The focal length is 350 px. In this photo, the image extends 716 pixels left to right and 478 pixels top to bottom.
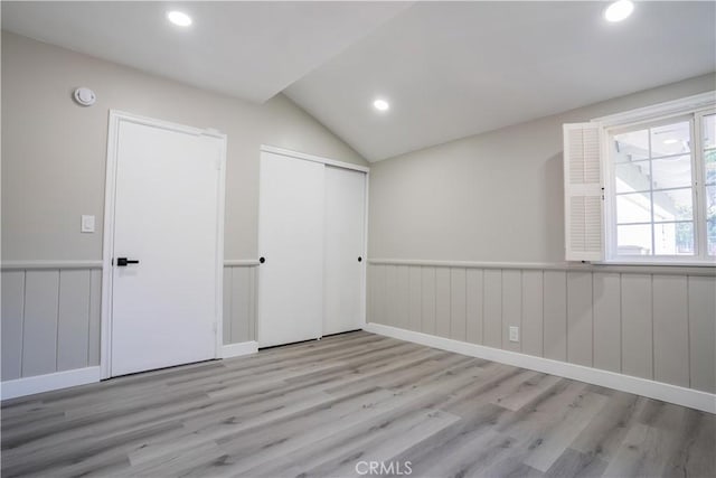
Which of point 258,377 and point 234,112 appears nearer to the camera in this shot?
point 258,377

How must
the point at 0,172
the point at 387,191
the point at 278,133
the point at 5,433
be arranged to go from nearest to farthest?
the point at 5,433
the point at 0,172
the point at 278,133
the point at 387,191

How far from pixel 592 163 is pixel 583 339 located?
4.60ft

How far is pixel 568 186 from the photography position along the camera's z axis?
2.81m

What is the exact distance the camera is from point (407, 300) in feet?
13.7

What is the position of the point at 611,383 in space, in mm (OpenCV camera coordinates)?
(1931, 1100, 2672)

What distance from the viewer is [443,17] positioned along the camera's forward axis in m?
2.47

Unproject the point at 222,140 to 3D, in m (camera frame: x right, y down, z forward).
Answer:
(-1.29, -0.94, 3.33)

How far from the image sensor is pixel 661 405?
7.79ft

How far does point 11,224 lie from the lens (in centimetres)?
235

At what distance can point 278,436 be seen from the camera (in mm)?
1908

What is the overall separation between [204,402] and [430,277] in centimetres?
254

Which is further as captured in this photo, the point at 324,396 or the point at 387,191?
the point at 387,191

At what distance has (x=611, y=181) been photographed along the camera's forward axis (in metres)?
2.82

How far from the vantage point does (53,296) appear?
98.3 inches

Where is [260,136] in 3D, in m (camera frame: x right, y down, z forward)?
(-1.01, -1.06, 3.60)

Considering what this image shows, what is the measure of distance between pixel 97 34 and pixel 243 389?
8.82 feet

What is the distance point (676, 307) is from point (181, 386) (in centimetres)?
357

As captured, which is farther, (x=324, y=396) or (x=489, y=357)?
(x=489, y=357)

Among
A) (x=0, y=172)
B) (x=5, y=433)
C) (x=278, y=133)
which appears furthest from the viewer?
(x=278, y=133)

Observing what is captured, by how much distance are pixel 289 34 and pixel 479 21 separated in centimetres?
133

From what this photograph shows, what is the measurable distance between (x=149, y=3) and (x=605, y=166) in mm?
3448

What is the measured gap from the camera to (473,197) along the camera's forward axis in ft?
11.8
